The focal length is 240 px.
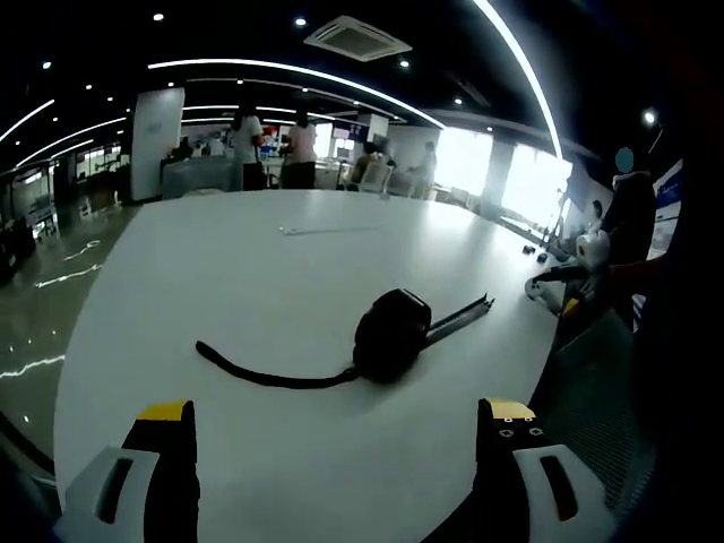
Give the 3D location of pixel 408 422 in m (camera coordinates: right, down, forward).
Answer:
(0.057, 0.134, 0.204)

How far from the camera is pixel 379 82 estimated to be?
141.80 inches

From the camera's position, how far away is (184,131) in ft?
12.313

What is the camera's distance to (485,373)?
10.50 inches

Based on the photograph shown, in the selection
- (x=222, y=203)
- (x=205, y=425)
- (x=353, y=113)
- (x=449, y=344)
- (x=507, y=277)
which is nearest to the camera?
(x=205, y=425)

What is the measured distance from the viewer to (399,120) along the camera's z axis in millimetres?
5237

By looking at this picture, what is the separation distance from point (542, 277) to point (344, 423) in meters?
0.597

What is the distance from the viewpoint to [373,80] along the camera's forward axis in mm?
3583

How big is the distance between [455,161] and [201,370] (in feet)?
18.928

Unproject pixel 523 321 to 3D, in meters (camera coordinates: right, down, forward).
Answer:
(0.344, 0.070, 0.386)

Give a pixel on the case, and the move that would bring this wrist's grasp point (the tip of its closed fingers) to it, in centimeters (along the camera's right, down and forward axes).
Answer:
[393,336], offset (3.8, -0.9, 11.4)

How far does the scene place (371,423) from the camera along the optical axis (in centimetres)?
20.0

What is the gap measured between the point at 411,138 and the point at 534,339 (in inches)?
253.47

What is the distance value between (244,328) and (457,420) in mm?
271

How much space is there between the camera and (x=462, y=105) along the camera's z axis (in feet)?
12.040

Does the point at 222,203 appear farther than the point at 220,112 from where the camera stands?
No

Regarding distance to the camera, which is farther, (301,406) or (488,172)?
(488,172)

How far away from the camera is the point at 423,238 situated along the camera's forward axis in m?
0.702
